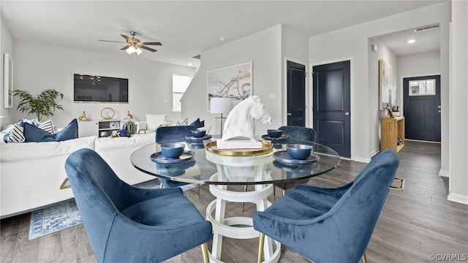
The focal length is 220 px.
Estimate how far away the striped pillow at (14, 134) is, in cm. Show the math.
Edges: (4, 137), (24, 137)
Physical size ≈ 19.4 cm
Apparent size = 24 − 4 = 20 px
Depth = focal length × physical size ÷ apparent size = 220 × 19.4 ÷ 20 = 213.4 cm
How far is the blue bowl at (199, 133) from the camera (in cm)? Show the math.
Edges: (191, 133), (205, 133)
Physical size ≈ 13.5 cm
Apparent size = 205 − 191 = 14 px
Depth = focal length × physical size ÷ apparent size = 220 × 13.5 ÷ 14 = 212.1 cm
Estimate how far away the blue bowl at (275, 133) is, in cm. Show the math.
Edges: (266, 132), (282, 132)
Physical size ≈ 14.4 cm
Apparent size = 282 − 266 = 16 px
Depth = focal length × physical size ÷ apparent size = 220 × 14.4 ÷ 16 = 198.0 cm
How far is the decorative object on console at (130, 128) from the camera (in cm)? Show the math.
Edges: (130, 120), (130, 135)
Physical size ≈ 24.1 cm
Apparent size = 135 − 120 = 15 px
Depth = focal length × physical size ÷ apparent size = 220 × 24.1 ÷ 15 = 353.5 cm
